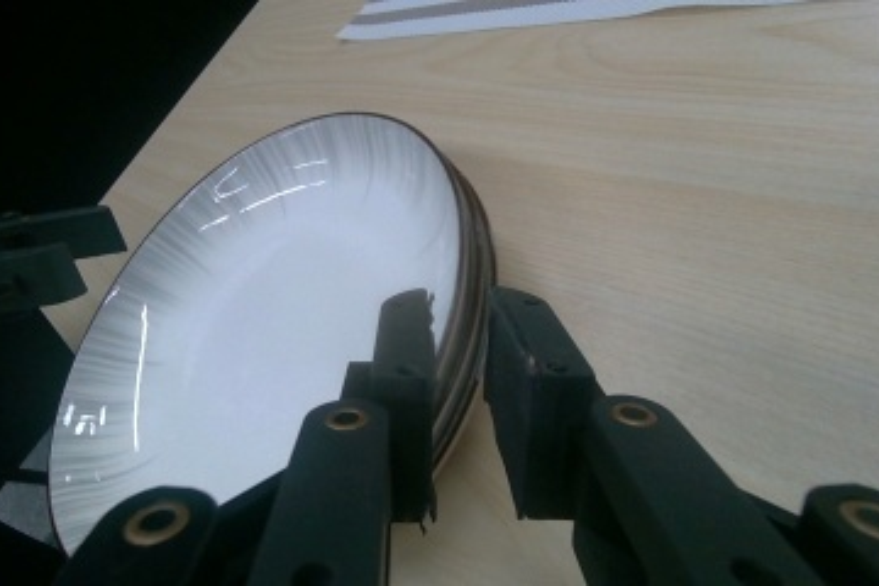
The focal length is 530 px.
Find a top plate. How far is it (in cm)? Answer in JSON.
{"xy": [313, 228], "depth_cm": 23.3}
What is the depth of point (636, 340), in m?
0.159
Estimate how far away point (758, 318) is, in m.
0.144
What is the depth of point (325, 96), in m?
0.334
